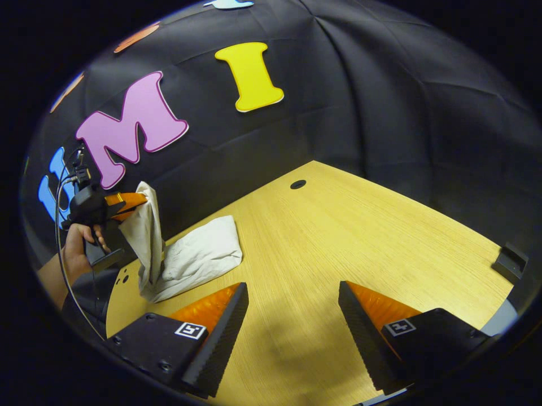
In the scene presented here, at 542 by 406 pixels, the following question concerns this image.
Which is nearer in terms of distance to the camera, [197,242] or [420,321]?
[420,321]

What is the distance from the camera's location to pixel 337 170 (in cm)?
56.2

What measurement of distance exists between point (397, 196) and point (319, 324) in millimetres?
330

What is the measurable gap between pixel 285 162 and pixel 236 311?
652mm

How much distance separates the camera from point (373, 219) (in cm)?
31.3

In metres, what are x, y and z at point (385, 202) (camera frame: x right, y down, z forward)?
(0.246, -0.002, 0.334)

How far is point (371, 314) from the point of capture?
0.078 m

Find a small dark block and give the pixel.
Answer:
(510, 262)

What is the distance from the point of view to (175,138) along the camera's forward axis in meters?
0.487

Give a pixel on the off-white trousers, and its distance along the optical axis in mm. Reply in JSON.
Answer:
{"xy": [193, 256], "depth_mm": 401}

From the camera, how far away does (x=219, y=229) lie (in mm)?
468

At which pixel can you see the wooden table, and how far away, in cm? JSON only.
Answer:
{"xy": [356, 237], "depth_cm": 29.7}

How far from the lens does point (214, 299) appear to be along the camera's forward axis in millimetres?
112

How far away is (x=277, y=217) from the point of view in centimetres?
47.2

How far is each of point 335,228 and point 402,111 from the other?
571 mm

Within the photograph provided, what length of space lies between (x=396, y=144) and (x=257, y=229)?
613 mm

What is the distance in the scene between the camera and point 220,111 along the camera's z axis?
1.657 ft

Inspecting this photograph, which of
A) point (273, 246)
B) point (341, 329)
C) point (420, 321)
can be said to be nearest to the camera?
point (420, 321)

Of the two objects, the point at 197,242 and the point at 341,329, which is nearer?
the point at 341,329

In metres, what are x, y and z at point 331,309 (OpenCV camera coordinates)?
(0.082, 0.171, 0.204)
